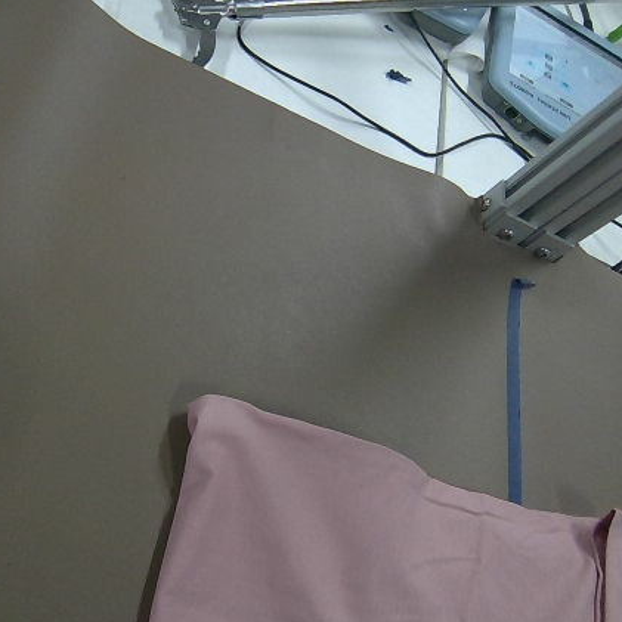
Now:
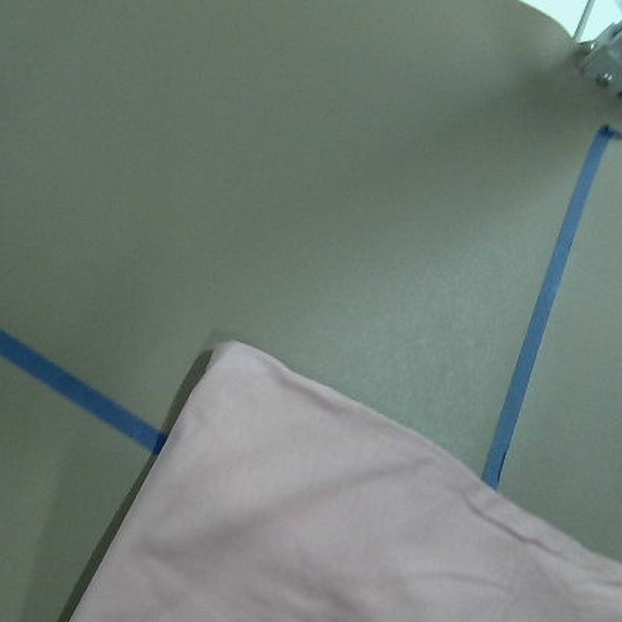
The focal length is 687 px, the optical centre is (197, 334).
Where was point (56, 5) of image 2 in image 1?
[34, 167]
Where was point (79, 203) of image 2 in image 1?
[95, 393]
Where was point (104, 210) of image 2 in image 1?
[119, 396]
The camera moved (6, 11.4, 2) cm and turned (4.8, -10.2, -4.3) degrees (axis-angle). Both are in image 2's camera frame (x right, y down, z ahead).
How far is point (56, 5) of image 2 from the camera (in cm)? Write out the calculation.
Match in image 1: (34, 167)
Lens distortion: small
Corrected for the turn = (34, 167) rotated by (-4.8, 10.2, 4.3) degrees = (171, 223)
Shift in y = 223 - 5 = 218 px
Pixels from centre = 223 - 334 = -111 px
Depth = (focal length * move down - pixels from centre * move ahead) / shift = (687 * 11.4 - (-111) * 2) / 218 = (7831.8 - (-222)) / 218 = 8053.8 / 218 = 36.9 cm
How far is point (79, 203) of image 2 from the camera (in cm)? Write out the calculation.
Match in image 1: (95, 393)
Lens distortion: small
Corrected for the turn = (95, 393) rotated by (-4.8, 10.2, 4.3) degrees = (211, 447)
Shift in y = 447 - 203 = 244 px
Pixels from centre = 447 - 334 = 113 px
Depth = (focal length * move down - pixels from centre * move ahead) / shift = (687 * 11.4 - 113 * 2) / 244 = (7831.8 - 226) / 244 = 7605.8 / 244 = 31.2 cm
